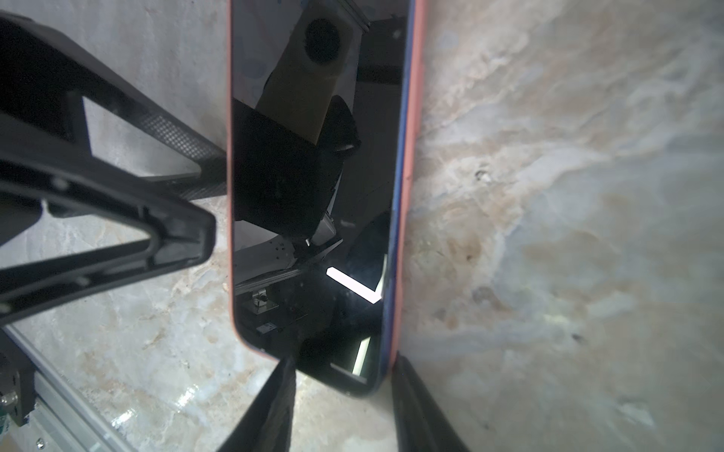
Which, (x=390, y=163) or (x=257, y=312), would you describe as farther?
(x=257, y=312)

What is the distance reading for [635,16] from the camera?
0.062m

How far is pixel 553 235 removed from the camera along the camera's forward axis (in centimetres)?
7.3

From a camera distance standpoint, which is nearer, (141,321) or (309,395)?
(309,395)

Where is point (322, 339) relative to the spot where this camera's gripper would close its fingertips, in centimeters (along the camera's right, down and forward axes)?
(-0.7, -1.1, 0.1)

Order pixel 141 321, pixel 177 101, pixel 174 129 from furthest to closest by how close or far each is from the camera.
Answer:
pixel 141 321 > pixel 177 101 > pixel 174 129

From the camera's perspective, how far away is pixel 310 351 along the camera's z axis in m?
0.098

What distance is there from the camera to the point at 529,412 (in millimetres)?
81

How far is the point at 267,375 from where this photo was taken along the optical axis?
4.89 inches

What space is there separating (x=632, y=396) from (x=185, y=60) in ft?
0.661

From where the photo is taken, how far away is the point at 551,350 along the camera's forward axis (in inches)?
3.02

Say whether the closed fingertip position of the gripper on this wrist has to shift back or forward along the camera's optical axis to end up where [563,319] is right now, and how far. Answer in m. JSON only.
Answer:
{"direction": "back", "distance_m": 0.019}

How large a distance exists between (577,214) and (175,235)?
0.363 feet

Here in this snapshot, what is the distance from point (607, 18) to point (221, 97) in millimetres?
132

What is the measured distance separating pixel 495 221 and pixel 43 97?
0.156m

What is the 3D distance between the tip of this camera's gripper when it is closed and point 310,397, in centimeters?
3.4

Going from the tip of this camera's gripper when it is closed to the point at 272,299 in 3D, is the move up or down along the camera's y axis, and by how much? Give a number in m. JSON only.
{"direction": "up", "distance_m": 0.023}

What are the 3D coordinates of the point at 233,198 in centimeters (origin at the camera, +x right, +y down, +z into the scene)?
(-4.5, -1.1, 10.4)

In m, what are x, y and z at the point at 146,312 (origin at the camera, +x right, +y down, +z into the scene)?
(-0.122, 0.050, 0.158)

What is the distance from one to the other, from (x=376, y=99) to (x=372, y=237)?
0.142 ft

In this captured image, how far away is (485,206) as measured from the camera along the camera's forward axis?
7.9 centimetres

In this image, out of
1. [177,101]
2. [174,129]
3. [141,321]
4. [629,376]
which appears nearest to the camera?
[629,376]

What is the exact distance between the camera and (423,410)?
6.6cm

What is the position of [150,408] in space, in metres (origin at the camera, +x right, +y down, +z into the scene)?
(-0.129, 0.115, 0.170)

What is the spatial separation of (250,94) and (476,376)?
125 mm

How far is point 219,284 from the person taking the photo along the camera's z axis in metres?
0.129

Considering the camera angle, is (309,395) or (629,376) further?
(309,395)
